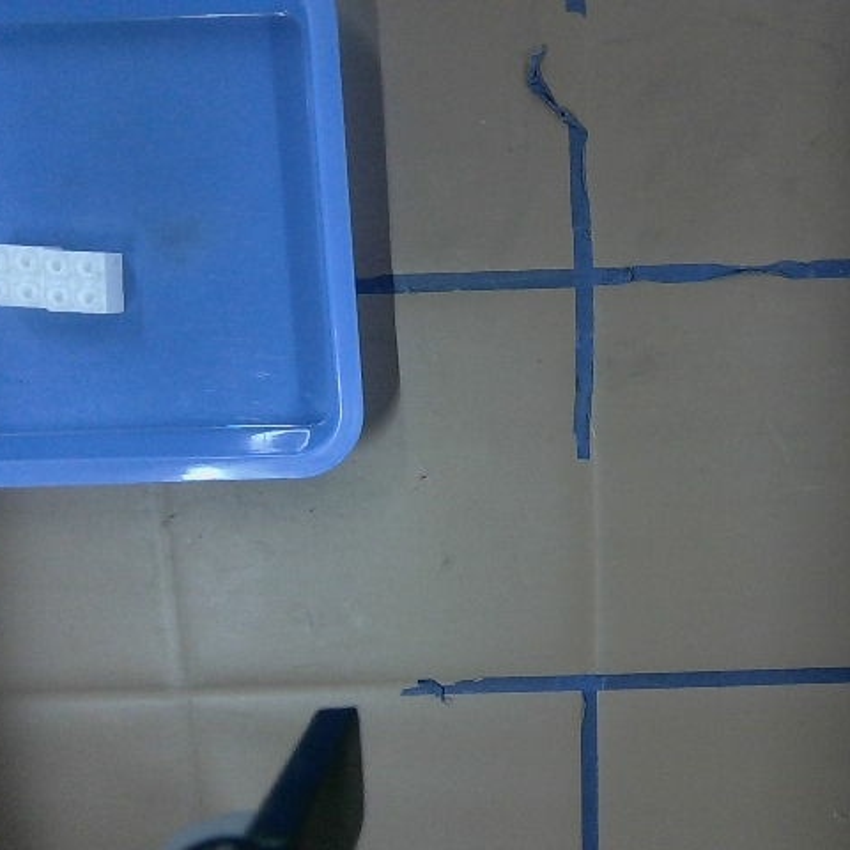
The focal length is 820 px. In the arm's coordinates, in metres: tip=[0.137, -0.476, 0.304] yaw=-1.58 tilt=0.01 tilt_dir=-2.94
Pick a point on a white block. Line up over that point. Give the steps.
White block: at (43, 278)
Going straight down, the gripper lands at: (566, 460)
Error right in the image ≈ -0.273 m
Error up in the image ≈ 0.106 m
Image right, in the arm's axes = (cos(yaw), sin(yaw)) = (cos(-1.58), sin(-1.58)) = (-0.009, -1.000)
Image up, in the arm's axes = (-sin(yaw), cos(yaw)) = (1.000, -0.009)
Move = error right × image right + error up × image up = -0.273 × (-0.009, -1.000) + 0.106 × (1.000, -0.009) = (0.108, 0.272) m
New position = tip + move = (0.137, -0.476) + (0.108, 0.272) = (0.245, -0.204) m
Distance to move = √(0.108² + 0.272²) = 0.293 m
Lined up before moving (within 0.02 m)? 0.293 ≥ 0.02, so no
